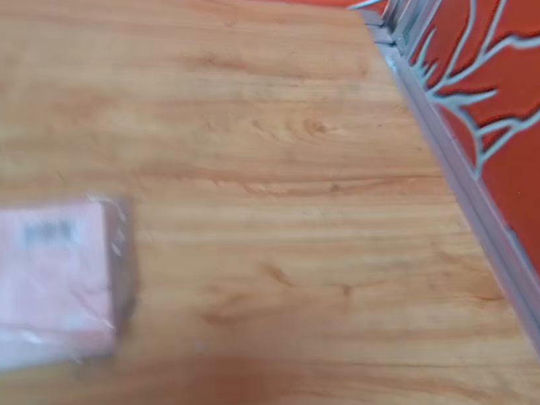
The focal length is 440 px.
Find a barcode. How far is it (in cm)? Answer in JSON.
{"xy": [42, 233], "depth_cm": 23.0}
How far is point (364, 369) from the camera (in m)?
0.221
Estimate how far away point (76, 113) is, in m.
0.284
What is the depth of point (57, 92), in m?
0.291
